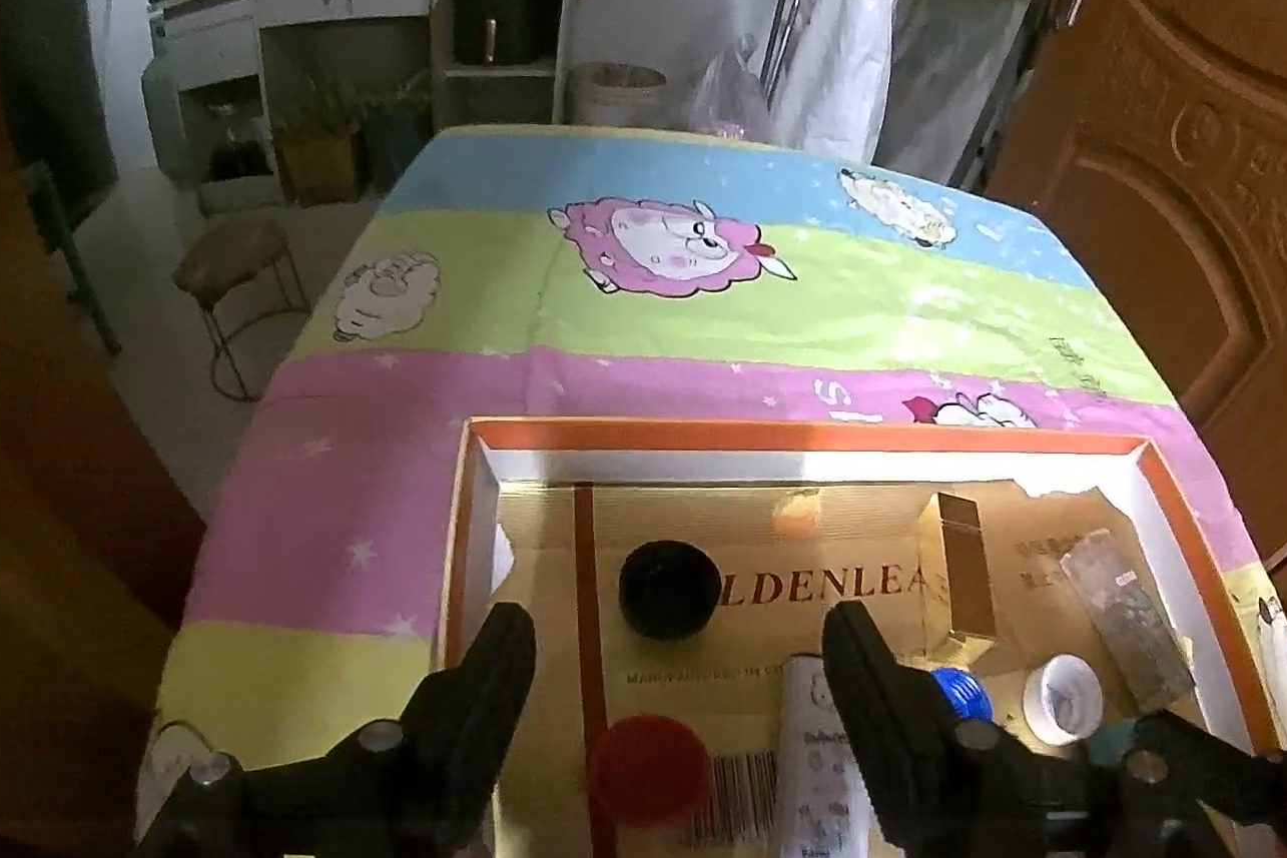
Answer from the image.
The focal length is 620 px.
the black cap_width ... 31 millimetres
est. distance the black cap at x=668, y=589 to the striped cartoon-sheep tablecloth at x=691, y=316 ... 150 millimetres
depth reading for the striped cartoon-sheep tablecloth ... 285 millimetres
